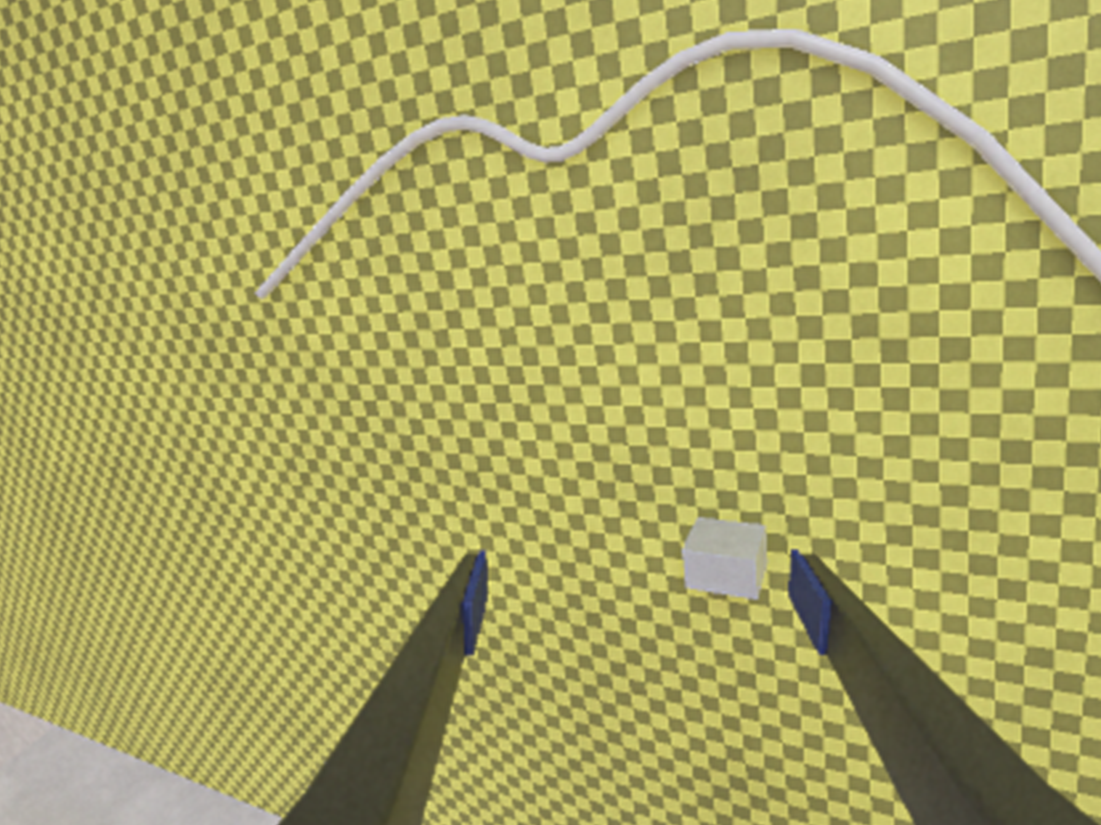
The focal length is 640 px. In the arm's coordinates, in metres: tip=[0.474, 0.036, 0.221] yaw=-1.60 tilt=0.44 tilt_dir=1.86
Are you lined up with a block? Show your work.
Block: at (725, 558)
Going straight down, the gripper lands at: (763, 345)
Gap right in the picture ≈ -0.004 m
Gap up in the picture ≈ -0.077 m
Picture right, in the arm's axes = (cos(yaw), sin(yaw)) = (cos(-1.60), sin(-1.60)) = (-0.029, -1.000)
Picture up, in the arm's axes = (-sin(yaw), cos(yaw)) = (1.000, -0.029)
Move = gap right * picture right + gap up * picture up = -0.004 * (-0.029, -1.000) + (-0.077) * (1.000, -0.029) = (-0.077, 0.006) m
Goal = tip + move = (0.474, 0.036) + (-0.077, 0.006) = (0.397, 0.042) m
Distance to move = sqrt((-0.077)^2 + 0.006^2) = 0.077 m
Lined up (within 0.02 m)? 0.077 >= 0.02, so no
